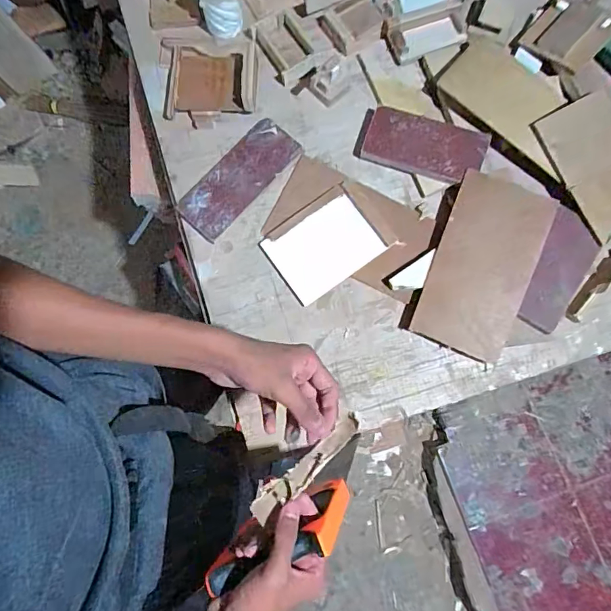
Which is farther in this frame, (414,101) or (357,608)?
(357,608)

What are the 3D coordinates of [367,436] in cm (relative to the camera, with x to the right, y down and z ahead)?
(19.0, 40.4, 136.2)

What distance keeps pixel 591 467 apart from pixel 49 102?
214.2 cm

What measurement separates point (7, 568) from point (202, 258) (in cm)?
54.3

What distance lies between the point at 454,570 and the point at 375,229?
1.051 metres

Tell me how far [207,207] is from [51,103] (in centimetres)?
131.3

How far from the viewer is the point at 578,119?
723mm

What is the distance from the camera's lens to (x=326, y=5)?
78.5 centimetres

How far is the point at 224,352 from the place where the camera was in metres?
0.403

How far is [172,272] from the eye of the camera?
2.900ft

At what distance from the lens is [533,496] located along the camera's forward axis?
1.210 m

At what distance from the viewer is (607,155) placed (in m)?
0.718

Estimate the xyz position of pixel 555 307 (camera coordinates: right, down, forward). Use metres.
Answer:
(0.388, 0.004, 0.688)

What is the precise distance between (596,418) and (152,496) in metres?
1.311

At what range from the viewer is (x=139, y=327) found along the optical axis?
1.275 feet

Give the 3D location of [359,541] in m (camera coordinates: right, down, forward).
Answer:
(0.160, 0.703, 1.318)

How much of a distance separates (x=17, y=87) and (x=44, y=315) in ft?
5.708

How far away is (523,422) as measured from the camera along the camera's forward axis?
1.250m

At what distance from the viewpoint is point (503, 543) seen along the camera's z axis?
120.2 cm

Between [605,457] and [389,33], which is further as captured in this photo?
[605,457]

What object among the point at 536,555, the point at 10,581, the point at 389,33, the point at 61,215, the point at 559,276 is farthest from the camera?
the point at 61,215

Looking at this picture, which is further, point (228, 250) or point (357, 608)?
point (357, 608)

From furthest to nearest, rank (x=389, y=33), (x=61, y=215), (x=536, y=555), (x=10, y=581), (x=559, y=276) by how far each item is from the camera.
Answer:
(x=61, y=215), (x=536, y=555), (x=389, y=33), (x=559, y=276), (x=10, y=581)
